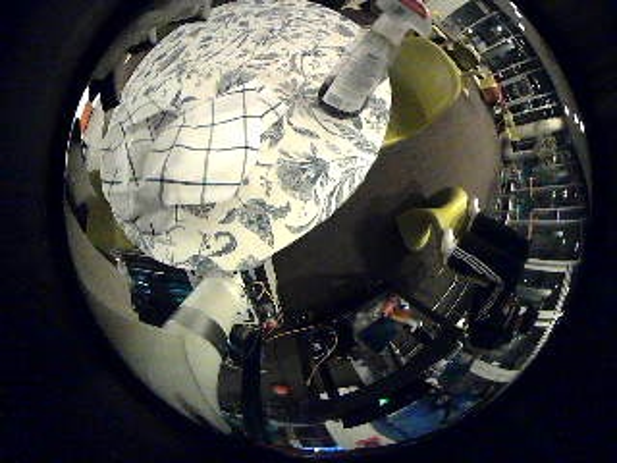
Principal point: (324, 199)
The scene depth at pixel x=305, y=224 is 244 millimeters.
Seen from the camera, pixel x=348, y=298 lies at a depth of 1139 millimeters.
From the viewpoint of this photo, pixel x=241, y=267 is 212 millimeters away.
Going straight from pixel x=348, y=298 to pixel x=305, y=224 covers 1294 millimeters.
In this image, the depth of pixel x=380, y=211 is roughly 1263 millimeters.
Between pixel x=307, y=178 and pixel x=336, y=305, the one more in the foreground is pixel x=307, y=178.
